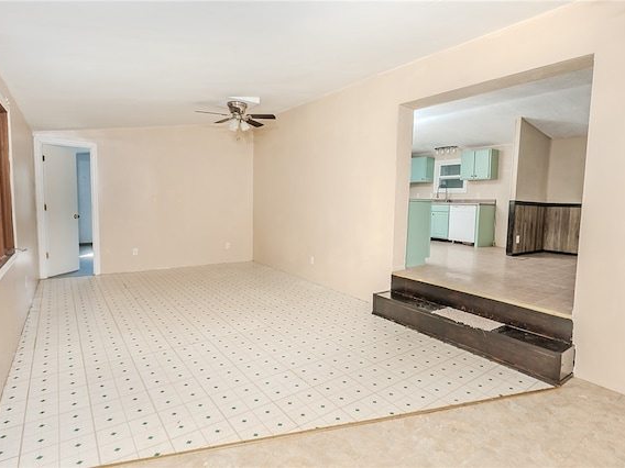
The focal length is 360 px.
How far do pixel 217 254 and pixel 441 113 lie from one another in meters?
4.66

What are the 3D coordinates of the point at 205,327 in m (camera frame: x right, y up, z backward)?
(-1.02, -0.90, -3.47)

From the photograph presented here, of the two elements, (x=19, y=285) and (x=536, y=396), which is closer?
(x=536, y=396)

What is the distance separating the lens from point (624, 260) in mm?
2289

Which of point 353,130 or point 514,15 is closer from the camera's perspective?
point 514,15

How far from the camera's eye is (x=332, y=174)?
4.84 m

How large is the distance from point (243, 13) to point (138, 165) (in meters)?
4.42

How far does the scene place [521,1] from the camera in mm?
2405

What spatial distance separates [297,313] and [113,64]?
2800mm

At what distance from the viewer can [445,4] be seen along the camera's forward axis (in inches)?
94.1

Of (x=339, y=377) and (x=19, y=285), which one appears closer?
(x=339, y=377)

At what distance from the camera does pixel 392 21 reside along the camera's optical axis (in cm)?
258

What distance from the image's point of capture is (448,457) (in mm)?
1712

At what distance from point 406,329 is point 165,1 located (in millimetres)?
3126

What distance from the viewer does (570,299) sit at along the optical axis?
2970 mm

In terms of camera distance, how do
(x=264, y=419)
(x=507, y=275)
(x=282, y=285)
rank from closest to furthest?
(x=264, y=419)
(x=507, y=275)
(x=282, y=285)

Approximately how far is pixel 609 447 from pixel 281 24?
312 centimetres

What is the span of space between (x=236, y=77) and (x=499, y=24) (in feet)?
7.59

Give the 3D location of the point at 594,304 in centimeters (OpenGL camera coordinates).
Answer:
(196, -49, -243)

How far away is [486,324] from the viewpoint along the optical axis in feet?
9.73

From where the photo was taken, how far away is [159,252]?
245 inches

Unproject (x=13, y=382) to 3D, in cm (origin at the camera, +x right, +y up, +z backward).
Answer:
(-198, -99, -246)

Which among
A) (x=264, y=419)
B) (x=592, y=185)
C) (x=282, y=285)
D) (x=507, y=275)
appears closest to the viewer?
(x=264, y=419)
